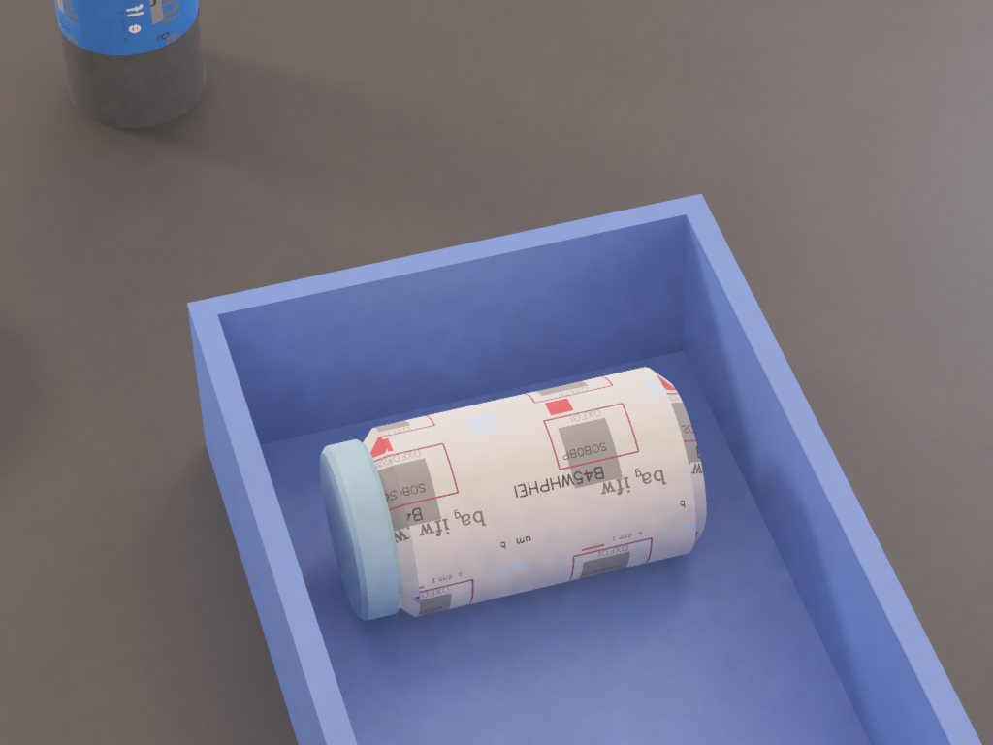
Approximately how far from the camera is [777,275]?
1.262 meters

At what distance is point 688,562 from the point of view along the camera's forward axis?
1.149 metres

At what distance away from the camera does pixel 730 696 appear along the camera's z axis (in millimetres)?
1103

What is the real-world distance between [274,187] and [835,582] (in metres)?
0.342

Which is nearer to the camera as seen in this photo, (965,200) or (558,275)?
(558,275)

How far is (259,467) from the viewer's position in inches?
42.89

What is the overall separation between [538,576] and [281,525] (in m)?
0.099

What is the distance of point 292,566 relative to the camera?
105.6cm

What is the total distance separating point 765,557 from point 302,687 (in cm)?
20.1

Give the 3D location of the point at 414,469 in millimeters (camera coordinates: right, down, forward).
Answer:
(-29, 34, 1091)

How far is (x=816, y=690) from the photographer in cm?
110.4

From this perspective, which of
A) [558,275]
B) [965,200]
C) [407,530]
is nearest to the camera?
[407,530]

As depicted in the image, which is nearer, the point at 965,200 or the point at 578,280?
the point at 578,280

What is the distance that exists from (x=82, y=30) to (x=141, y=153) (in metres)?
0.058

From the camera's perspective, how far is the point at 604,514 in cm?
110.0

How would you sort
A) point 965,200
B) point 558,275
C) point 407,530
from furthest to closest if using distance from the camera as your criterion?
point 965,200
point 558,275
point 407,530

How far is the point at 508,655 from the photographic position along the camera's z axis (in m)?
1.119

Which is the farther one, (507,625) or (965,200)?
(965,200)

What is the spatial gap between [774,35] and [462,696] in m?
0.398

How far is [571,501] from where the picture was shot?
109.6 cm

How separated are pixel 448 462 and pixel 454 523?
2.2 centimetres

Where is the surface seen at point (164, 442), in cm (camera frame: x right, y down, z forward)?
(-12.8, 2.7, 120.4)

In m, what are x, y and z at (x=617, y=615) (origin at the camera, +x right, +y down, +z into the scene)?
(0.044, 0.088, 1.131)
